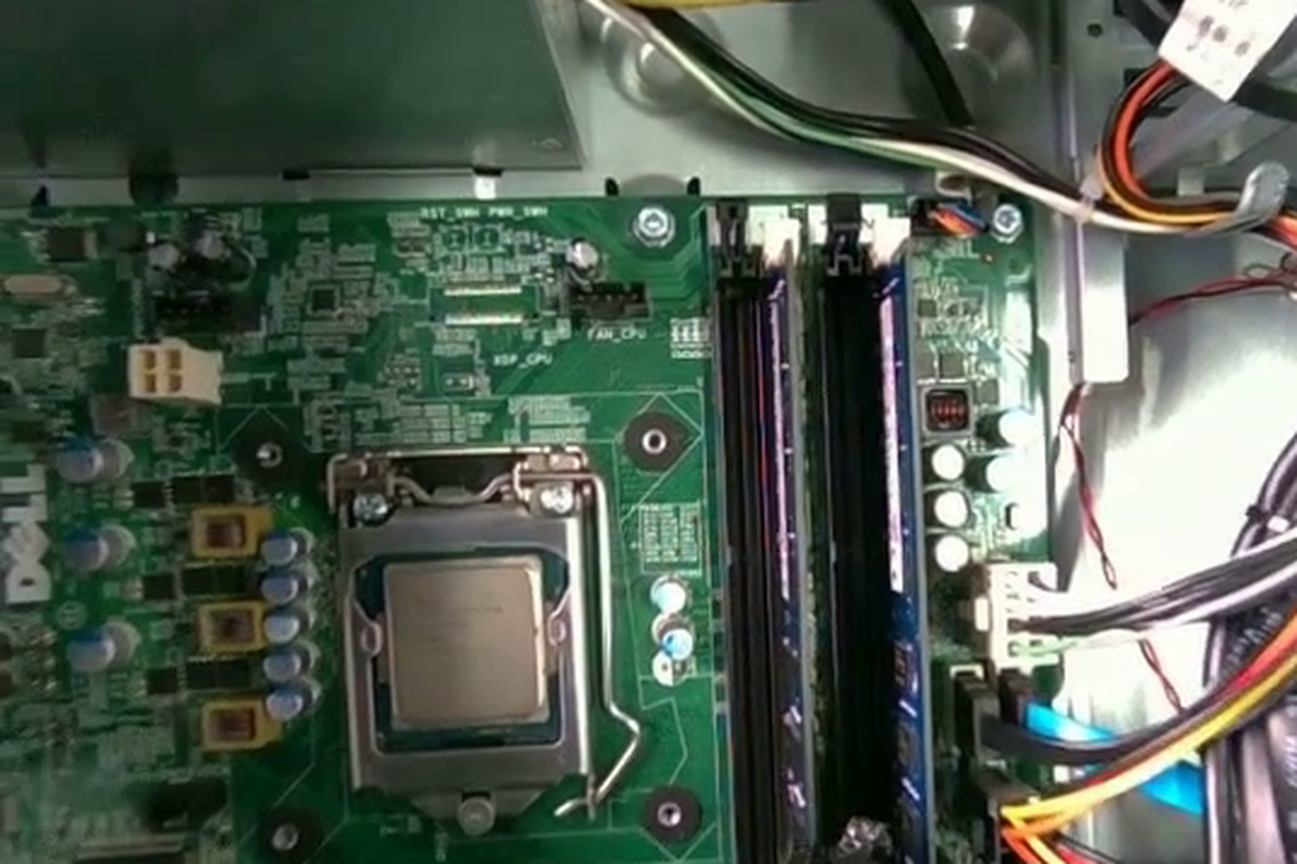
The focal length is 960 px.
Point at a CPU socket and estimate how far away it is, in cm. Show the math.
Position in the image: (473, 642)
Opposite edges: (465, 452), (486, 827)
Apparent size = sqrt((486 - 465)^2 + (827 - 452)^2) = 376 px
Actual size ≈ 7.4 cm
Depth = focal length * actual size / apparent size = 960 * 7.4 / 376 = 18.9 cm
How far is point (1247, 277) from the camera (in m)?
0.220
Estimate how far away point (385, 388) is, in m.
0.189
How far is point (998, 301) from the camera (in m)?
0.199
